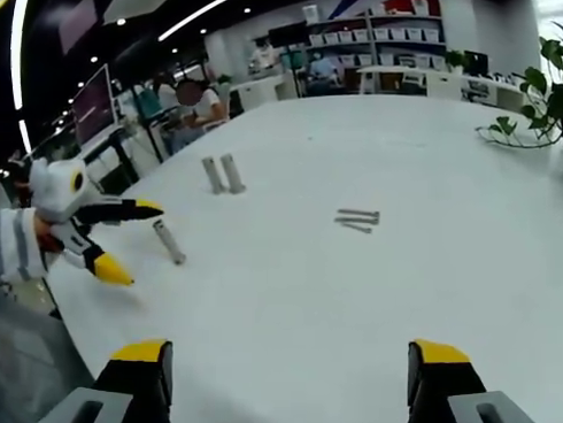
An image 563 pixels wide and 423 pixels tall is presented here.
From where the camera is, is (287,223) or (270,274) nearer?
(270,274)

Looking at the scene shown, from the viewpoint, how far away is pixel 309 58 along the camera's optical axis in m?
4.68

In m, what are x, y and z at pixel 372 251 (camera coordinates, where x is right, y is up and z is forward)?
(0.093, -0.039, 0.233)

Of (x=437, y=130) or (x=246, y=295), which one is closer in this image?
(x=246, y=295)

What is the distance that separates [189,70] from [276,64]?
7.158 ft

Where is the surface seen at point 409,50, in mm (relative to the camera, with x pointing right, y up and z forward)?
(2508, 3317, 3575)

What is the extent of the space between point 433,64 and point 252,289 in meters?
5.38

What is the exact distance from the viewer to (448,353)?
0.07 metres

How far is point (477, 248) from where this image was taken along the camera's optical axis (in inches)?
7.67

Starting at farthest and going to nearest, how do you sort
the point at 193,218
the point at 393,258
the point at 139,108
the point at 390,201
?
the point at 139,108 → the point at 193,218 → the point at 390,201 → the point at 393,258

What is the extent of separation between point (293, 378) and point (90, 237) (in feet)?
1.79

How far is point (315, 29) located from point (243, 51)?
1.68m

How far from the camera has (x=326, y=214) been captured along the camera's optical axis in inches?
11.78

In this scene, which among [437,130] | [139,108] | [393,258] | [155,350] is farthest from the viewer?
[139,108]

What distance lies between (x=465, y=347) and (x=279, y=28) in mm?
4344

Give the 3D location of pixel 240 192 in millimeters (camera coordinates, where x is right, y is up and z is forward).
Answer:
(-67, 32, 401)

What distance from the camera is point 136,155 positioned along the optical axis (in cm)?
187.8

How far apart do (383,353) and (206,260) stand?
0.22 metres

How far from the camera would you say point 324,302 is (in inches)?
7.76

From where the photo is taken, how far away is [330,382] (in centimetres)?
13.9

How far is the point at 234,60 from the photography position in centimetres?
480.2

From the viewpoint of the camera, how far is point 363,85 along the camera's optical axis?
273.5 centimetres
